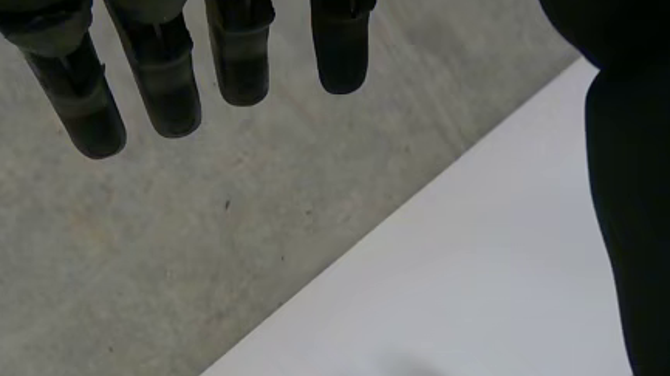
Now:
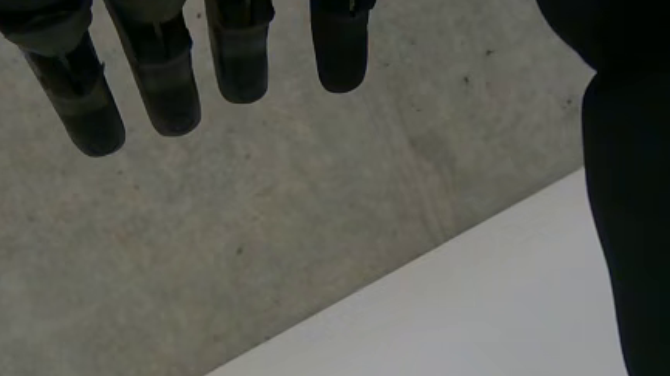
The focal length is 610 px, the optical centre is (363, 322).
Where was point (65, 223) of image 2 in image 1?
[6, 209]
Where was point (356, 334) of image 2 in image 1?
[393, 277]
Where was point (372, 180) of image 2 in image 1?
[369, 89]
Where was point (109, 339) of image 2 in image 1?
[93, 341]
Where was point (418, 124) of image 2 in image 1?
[412, 9]
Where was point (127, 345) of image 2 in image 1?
[117, 344]
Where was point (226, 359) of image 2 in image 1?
[238, 338]
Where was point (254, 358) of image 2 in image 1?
[271, 330]
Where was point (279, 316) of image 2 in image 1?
[289, 275]
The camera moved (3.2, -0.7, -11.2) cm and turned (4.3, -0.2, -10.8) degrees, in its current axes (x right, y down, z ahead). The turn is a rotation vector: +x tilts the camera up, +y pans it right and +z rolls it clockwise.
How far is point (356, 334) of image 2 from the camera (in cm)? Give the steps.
Same point in image 1: (393, 277)
Lens distortion: small
Corrected for the turn = (393, 277) rotated by (-4.3, 0.2, 10.8) degrees = (399, 329)
Disparity in x = 399 - 356 = 43 px
Pixels from centre = 399 - 363 = 36 px
Depth = (focal length * move right - pixels from centre * move ahead) / disparity = (610 * 3.2 - 36 * (-11.2)) / 43 = (1952 - (-403.2)) / 43 = 2355.2 / 43 = 54.8 cm
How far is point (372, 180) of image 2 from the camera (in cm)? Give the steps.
Same point in image 1: (369, 89)
Lens distortion: small
Corrected for the turn = (369, 89) rotated by (-4.3, 0.2, 10.8) degrees = (409, 145)
Disparity in x = 409 - 372 = 37 px
Pixels from centre = 409 - 363 = 46 px
Depth = (focal length * move right - pixels from centre * move ahead) / disparity = (610 * 3.2 - 46 * (-11.2)) / 37 = (1952 - (-515.2)) / 37 = 2467.2 / 37 = 66.7 cm
